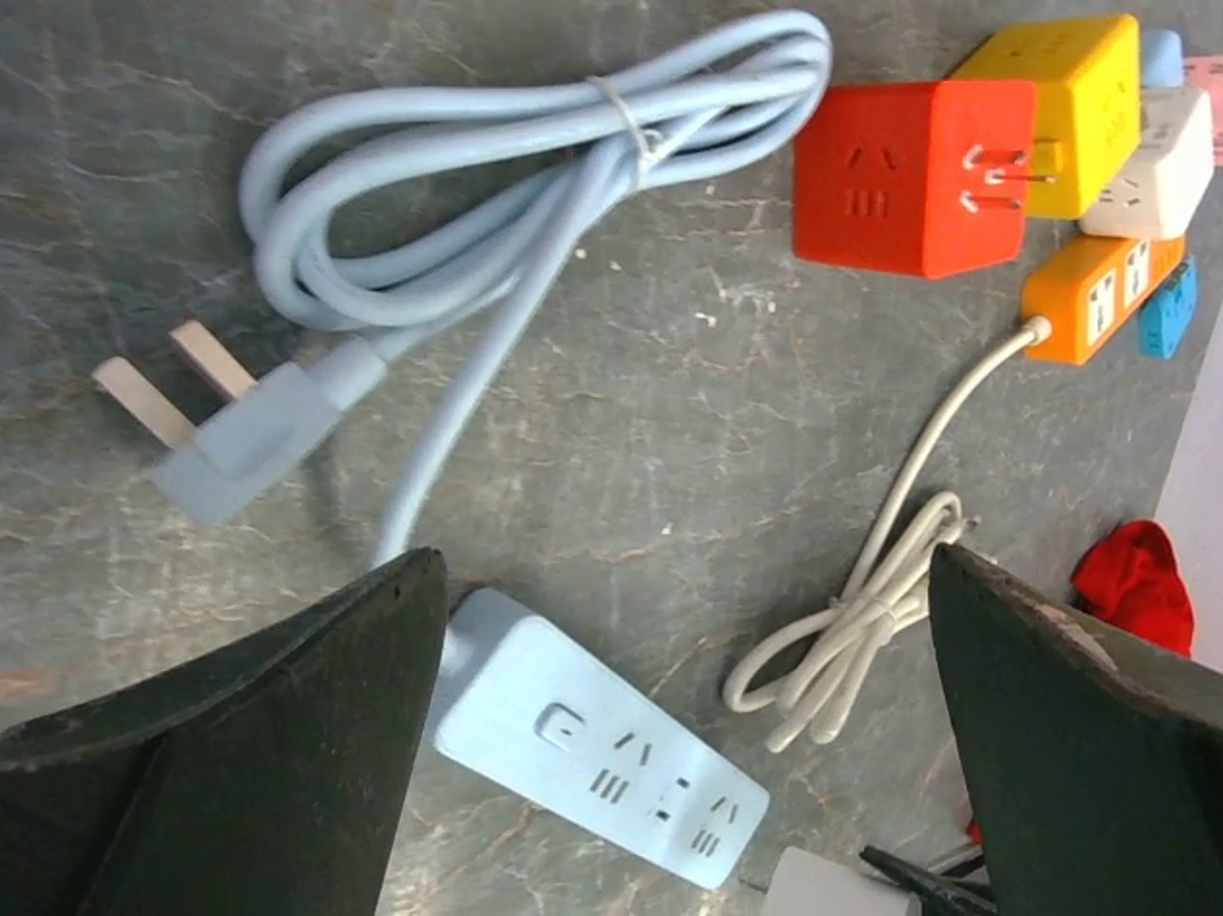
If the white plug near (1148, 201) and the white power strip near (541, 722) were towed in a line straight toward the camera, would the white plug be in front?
no
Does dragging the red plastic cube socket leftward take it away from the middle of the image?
no
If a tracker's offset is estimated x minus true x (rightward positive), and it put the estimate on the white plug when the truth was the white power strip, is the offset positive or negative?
positive
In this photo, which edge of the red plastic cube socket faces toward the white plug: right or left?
right
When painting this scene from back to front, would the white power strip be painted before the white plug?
no
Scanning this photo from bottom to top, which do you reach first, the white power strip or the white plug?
the white power strip
